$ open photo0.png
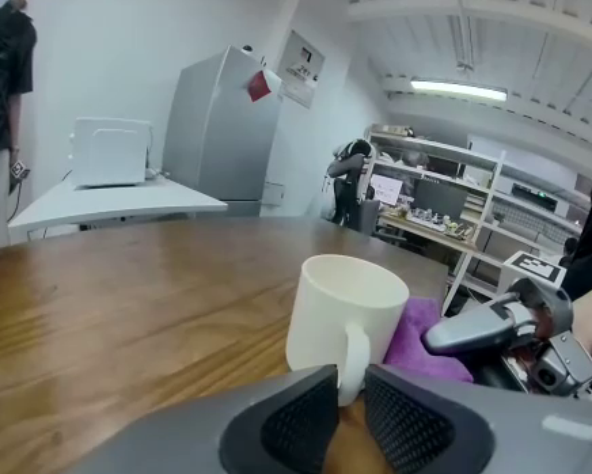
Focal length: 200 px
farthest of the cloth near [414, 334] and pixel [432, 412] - The cloth near [414, 334].
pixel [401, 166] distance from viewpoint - 306.6 cm.
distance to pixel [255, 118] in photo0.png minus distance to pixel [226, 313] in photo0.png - 112.9 cm.
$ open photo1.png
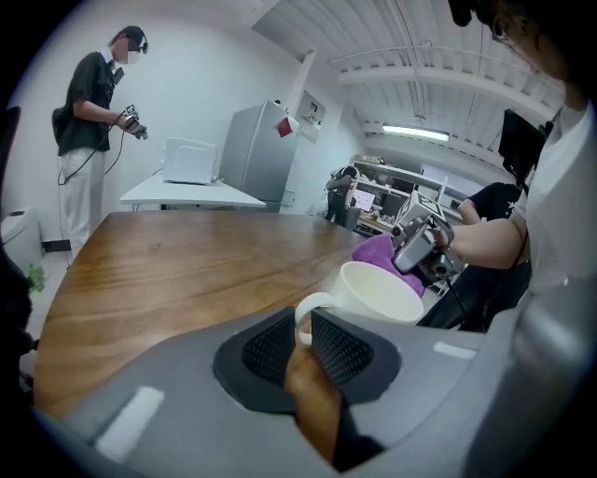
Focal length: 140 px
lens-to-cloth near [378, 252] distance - 16.2 cm.
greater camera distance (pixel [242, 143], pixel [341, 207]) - Pixel [341, 207].
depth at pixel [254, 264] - 26.6 cm.
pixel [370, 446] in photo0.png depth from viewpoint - 10.1 cm.
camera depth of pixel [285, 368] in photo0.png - 17.4 cm.
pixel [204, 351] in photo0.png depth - 18.1 cm.
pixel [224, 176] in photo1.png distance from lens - 135.2 cm.
